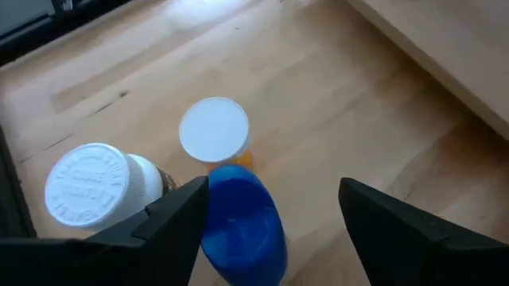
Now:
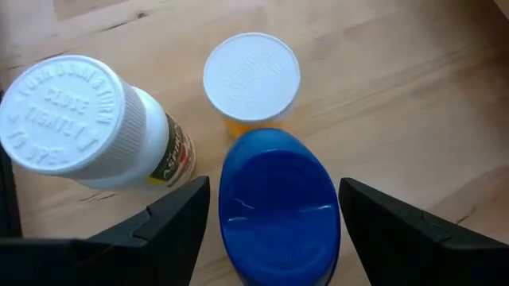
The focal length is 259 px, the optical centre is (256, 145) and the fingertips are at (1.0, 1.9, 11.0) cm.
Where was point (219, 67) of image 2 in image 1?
[188, 128]
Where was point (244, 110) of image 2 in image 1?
[212, 154]
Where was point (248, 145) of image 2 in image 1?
[214, 177]
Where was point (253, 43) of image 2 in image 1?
[211, 105]
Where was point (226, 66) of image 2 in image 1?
[193, 126]
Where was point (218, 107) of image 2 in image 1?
[193, 156]
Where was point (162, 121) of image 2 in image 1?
[155, 173]
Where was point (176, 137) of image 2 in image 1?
[168, 184]
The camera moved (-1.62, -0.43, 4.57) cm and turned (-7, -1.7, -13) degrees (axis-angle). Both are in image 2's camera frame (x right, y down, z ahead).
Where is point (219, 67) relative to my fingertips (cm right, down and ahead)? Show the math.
Match in image 1: (188, 128)
Lens distortion: small, but there's too little parallax to triangulate reliably
Depth ≈ 12.1 cm
Right of the camera = (x - centre x) · depth / focal length = (219 - 256) · 12.1 / 259 = -1.7 cm
Down from the camera = (y - centre y) · depth / focal length = (67 - 145) · 12.1 / 259 = -3.6 cm
Offset = (right, down, depth) - fingertips = (-1.7, -3.6, 12.1) - (1.0, 1.9, 11.0) = (-2.7, -5.5, 1.1) cm
Would the fingertips close on that exact spot? no
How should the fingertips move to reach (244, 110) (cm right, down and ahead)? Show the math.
Match in image 1: (212, 154)
Lens distortion: small
Without the rotation = (212, 154) rotated by (7, 1.7, 13) degrees = (222, 113)
Disparity in x = 222 - 244 = -22 px
Pixels from centre = 222 - 256 = -34 px
Depth = (focal length · move right - pixels from centre · move ahead) / disparity = (259 · (-1.62) - (-34) · 4.57) / (-22) = (-419.58 - (-155.38)) / (-22) = -264.2 / (-22) = 12.0 cm
Right of the camera = (x - centre x) · depth / focal length = (244 - 256) · 12.0 / 259 = -0.6 cm
Down from the camera = (y - centre y) · depth / focal length = (110 - 145) · 12.0 / 259 = -1.6 cm
Offset = (right, down, depth) - fingertips = (-0.6, -1.6, 12.0) - (1.0, 1.9, 11.0) = (-1.6, -3.5, 1.0) cm
Would the fingertips close on that exact spot? no
